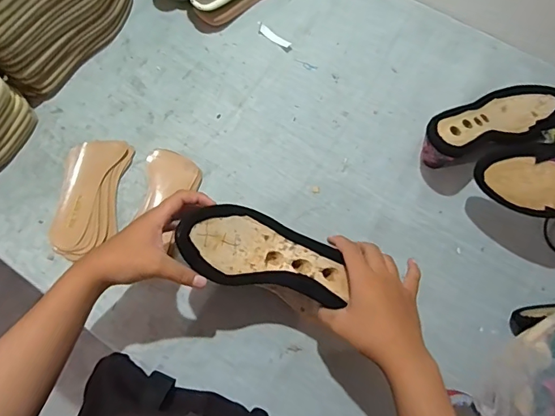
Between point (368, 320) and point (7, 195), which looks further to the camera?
point (7, 195)

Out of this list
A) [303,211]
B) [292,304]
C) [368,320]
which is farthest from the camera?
[303,211]

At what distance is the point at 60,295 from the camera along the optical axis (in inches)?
16.29

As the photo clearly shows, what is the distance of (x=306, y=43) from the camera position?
2.284ft

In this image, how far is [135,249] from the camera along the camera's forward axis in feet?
1.452

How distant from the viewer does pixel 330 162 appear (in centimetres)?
63.9

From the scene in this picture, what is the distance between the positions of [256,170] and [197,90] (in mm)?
164

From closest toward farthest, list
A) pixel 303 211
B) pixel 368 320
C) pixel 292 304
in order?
pixel 368 320, pixel 292 304, pixel 303 211

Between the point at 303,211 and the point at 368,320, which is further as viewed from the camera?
the point at 303,211

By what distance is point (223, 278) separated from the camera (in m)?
0.484

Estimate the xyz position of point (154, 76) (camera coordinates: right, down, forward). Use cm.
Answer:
(-19.4, -20.8, 67.7)

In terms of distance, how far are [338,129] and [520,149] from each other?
23.3cm

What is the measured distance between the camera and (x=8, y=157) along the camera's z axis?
614mm

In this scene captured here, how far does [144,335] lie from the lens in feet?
1.836

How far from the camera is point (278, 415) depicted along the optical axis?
0.532 meters

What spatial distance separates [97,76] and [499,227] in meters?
0.619

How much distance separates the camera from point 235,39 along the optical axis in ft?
2.287

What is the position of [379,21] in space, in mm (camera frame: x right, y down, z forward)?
(166, -306, 714)

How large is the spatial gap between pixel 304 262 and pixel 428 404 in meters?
0.173

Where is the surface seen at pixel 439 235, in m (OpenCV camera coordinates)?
(0.212, 0.033, 0.616)

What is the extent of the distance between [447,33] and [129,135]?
528mm

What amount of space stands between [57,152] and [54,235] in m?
0.125
